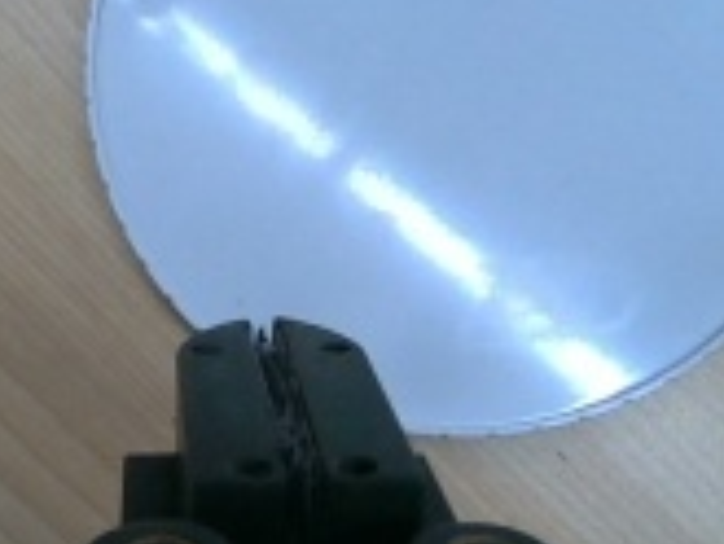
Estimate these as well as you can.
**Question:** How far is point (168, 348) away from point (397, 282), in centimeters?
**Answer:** 5.6 cm.

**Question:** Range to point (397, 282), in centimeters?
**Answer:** 22.2 cm.

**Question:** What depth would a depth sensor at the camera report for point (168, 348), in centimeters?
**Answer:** 22.5 cm.

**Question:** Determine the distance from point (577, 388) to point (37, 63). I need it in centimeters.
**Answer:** 14.8 cm.

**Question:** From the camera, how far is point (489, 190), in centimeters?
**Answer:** 22.6 cm.

